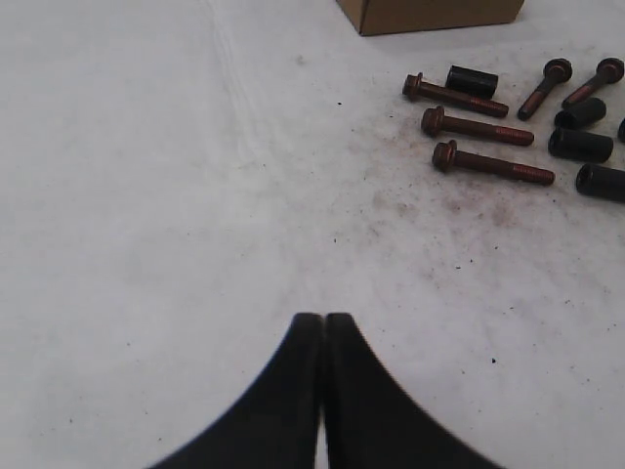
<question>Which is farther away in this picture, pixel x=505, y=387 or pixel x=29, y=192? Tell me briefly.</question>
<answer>Pixel x=29, y=192 is further.</answer>
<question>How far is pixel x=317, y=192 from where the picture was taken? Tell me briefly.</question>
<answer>0.272 m.</answer>
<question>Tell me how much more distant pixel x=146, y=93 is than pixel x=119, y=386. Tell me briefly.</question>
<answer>Pixel x=146, y=93 is 0.122 m farther back.</answer>
